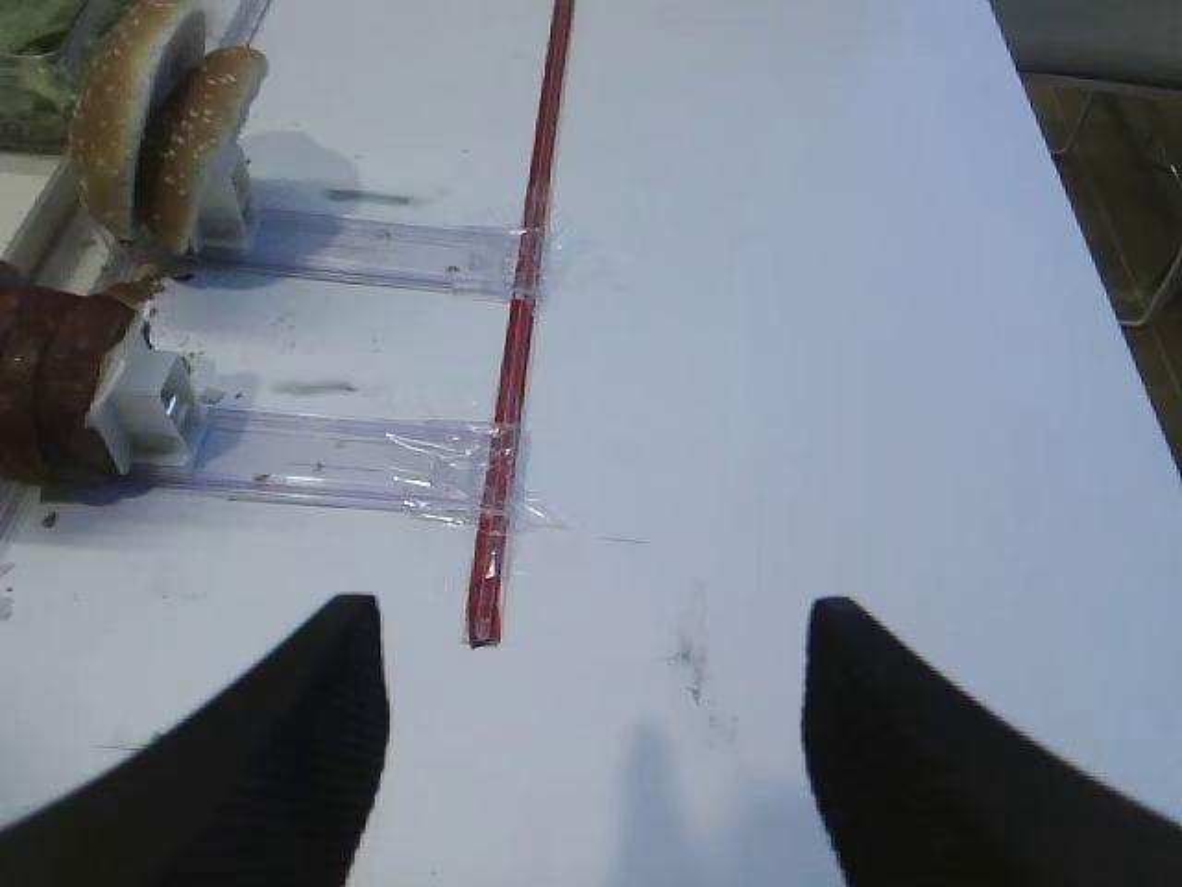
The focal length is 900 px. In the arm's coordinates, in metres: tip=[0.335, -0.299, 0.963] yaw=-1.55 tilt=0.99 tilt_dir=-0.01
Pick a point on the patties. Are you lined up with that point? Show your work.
Patties: pixel (48, 381)
Going straight down, the gripper lands at: (554, 873)
Offset right in the image ≈ -0.157 m
Offset up in the image ≈ 0.123 m
Image right, in the arm's axes = (cos(yaw), sin(yaw)) = (cos(-1.55), sin(-1.55)) = (0.021, -1.000)
Image up, in the arm's axes = (-sin(yaw), cos(yaw)) = (1.000, 0.021)
Move = offset right × image right + offset up × image up = -0.157 × (0.021, -1.000) + 0.123 × (1.000, 0.021) = (0.120, 0.160) m
Target = tip + move = (0.335, -0.299) + (0.120, 0.160) = (0.455, -0.139) m
Length of the move = √(0.120² + 0.160²) = 0.200 m
Lined up (within 0.02 m)? 0.200 ≥ 0.02, so no
